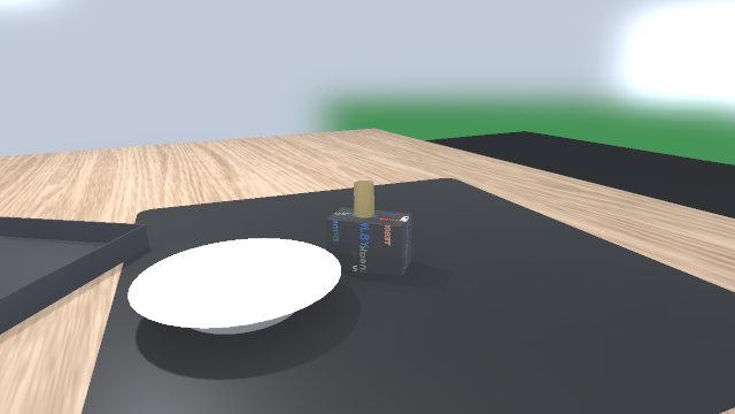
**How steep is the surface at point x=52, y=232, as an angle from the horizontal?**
89°

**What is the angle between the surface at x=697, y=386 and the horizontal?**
0°

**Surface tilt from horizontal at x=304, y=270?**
31°

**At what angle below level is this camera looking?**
17°

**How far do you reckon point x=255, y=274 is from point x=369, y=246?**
9.2 cm

